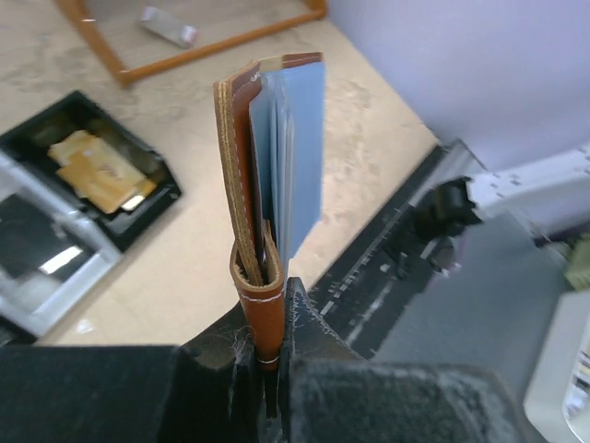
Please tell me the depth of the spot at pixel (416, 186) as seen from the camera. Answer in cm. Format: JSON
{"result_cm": 75.4}

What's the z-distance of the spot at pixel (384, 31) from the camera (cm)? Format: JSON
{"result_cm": 80.5}

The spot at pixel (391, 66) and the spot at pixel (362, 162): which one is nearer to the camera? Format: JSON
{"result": "spot at pixel (362, 162)"}

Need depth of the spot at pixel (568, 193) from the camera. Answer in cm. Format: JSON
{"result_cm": 54.1}

